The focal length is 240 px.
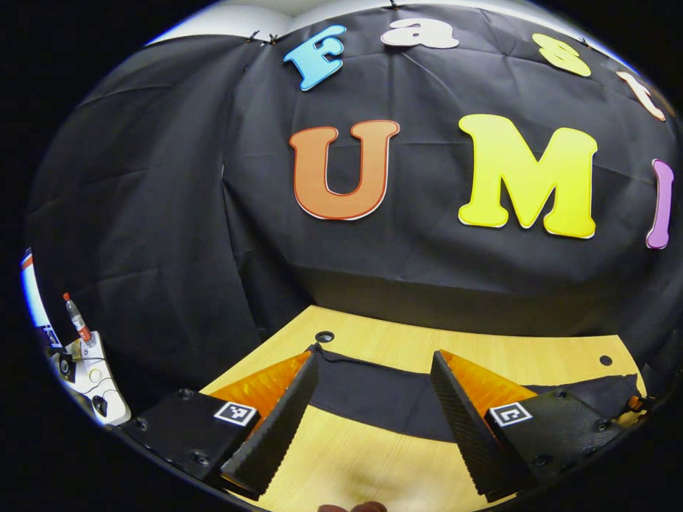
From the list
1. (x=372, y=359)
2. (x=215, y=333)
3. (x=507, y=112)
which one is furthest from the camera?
(x=215, y=333)

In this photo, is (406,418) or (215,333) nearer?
(406,418)

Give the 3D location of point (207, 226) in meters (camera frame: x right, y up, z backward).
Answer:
(-0.467, 0.116, -0.718)

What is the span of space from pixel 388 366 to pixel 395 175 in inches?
20.09

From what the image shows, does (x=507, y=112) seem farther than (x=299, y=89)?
No

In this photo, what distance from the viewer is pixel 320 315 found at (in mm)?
743

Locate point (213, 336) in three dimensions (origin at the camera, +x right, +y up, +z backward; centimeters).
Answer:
(-50.9, -34.1, -77.0)

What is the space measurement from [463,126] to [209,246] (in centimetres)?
83.9

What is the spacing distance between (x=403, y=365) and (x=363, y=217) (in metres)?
0.42

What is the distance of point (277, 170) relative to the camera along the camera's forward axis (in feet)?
2.21

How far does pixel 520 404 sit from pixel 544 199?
1.578 feet

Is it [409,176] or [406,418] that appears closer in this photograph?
[406,418]

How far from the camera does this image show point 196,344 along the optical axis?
0.72 metres

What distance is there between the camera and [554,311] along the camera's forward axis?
0.39 meters

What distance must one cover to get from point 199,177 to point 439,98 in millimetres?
759

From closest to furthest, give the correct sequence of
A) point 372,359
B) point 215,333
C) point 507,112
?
point 507,112 < point 372,359 < point 215,333

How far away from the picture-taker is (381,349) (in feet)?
1.83

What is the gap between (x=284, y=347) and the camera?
23.70 inches

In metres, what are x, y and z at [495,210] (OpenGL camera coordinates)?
(0.311, 0.110, -0.399)

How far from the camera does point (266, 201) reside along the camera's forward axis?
27.60 inches

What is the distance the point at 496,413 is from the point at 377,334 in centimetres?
59.2

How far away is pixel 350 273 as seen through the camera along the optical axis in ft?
2.03

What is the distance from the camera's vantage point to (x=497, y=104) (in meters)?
0.32
